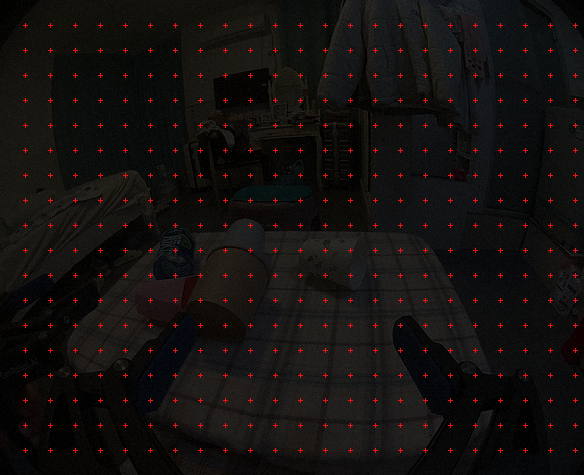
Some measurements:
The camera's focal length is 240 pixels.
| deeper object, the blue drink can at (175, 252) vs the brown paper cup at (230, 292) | The blue drink can |
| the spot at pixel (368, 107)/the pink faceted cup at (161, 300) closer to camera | The pink faceted cup at (161, 300) |
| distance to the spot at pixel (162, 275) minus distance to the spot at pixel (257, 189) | -643 mm |
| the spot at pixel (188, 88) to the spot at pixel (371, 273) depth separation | 2239 mm |
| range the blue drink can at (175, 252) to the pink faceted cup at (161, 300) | 96 mm |
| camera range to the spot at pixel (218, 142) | 1741 mm |
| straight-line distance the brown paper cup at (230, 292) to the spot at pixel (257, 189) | 778 mm |
